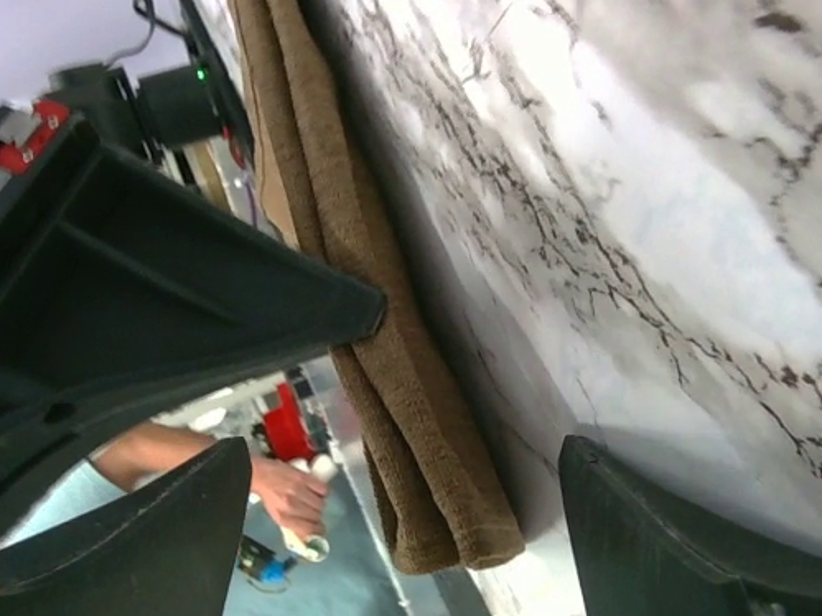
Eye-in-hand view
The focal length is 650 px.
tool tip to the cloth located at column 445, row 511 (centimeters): 1.9
